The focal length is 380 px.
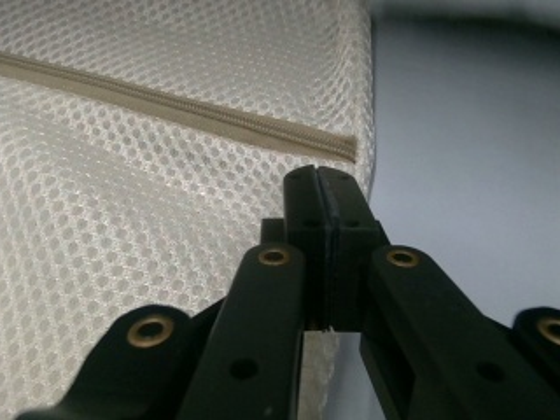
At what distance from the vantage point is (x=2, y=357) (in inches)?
3.53

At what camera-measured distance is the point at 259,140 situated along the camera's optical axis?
4.62 inches

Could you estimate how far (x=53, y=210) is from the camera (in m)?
0.106

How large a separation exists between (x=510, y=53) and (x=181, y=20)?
0.131 m

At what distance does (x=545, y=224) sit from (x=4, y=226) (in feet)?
0.513

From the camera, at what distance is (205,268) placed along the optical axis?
0.090 metres

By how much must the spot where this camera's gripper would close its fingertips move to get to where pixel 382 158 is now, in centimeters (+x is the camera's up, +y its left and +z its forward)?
(1.9, -2.1, 1.3)

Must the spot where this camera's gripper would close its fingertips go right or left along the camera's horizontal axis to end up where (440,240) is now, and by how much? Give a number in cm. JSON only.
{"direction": "right", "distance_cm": 3.4}

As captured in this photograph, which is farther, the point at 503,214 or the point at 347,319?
the point at 503,214

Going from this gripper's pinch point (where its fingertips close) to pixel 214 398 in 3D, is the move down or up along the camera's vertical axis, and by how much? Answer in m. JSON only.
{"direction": "down", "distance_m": 0.021}

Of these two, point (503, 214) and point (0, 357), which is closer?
point (0, 357)

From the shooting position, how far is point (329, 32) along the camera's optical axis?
146mm

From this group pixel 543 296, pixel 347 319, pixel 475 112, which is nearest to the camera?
pixel 347 319

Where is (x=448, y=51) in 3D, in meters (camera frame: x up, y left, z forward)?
(0.063, -0.067, 0.149)

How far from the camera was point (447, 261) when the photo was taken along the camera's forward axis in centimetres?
10.7

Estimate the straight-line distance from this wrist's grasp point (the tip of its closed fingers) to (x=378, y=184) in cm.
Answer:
2.2

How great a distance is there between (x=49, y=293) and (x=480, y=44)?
17.3 cm

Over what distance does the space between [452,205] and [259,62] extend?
0.274 ft

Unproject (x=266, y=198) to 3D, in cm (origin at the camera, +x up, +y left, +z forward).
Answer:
(0.3, 0.3, 9.8)

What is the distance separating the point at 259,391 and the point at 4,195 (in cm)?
10.1

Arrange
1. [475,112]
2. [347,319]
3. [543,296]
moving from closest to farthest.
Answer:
[347,319] < [543,296] < [475,112]

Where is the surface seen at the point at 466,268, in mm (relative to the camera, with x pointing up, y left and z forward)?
(-17, -53, 106)

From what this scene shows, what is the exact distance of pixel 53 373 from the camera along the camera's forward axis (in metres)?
0.084

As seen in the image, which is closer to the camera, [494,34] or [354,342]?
[354,342]

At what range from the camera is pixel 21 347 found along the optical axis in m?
0.091

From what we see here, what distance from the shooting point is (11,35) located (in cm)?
14.1

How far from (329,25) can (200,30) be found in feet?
0.164
